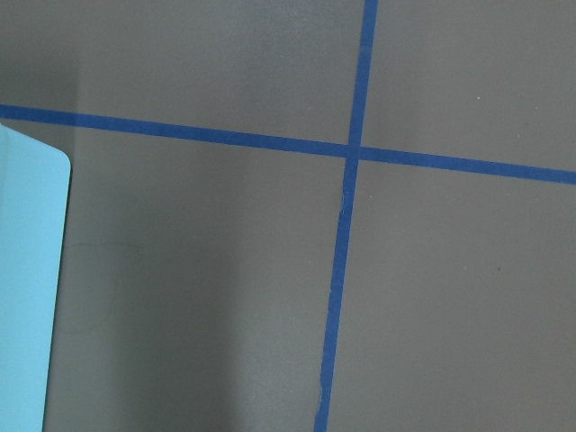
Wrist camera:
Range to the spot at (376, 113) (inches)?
~13 in
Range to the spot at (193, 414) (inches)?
~13 in
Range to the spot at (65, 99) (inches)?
~13 in
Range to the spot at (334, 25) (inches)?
~13 in
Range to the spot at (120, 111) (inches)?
~13 in
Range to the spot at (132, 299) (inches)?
~13 in
